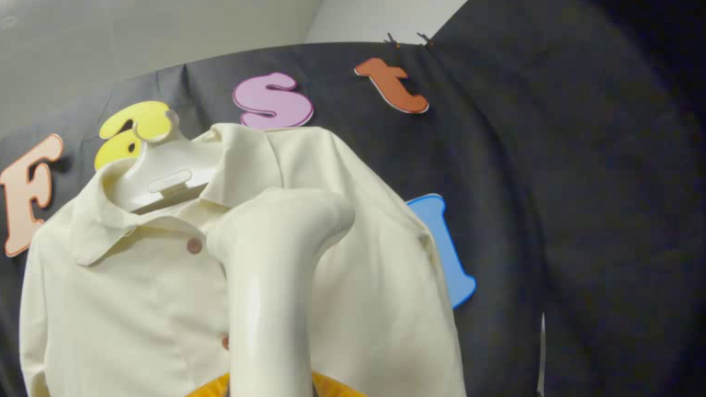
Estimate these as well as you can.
Judging from the image, how far is the spot at pixel (239,187) from the spot at pixel (476,245), in centimetres?
approximately 60.7 cm
What depth would a depth sensor at the camera report for the spot at pixel (280,298), in centimetres?
approximately 11.1 cm
Need depth of the spot at pixel (239,187) from the camera. Give it in centimetres.
approximately 26.2 cm
Work out how far the spot at pixel (476,245) is from the camera's viewpoint. Give it in centimetres.
approximately 69.0 cm
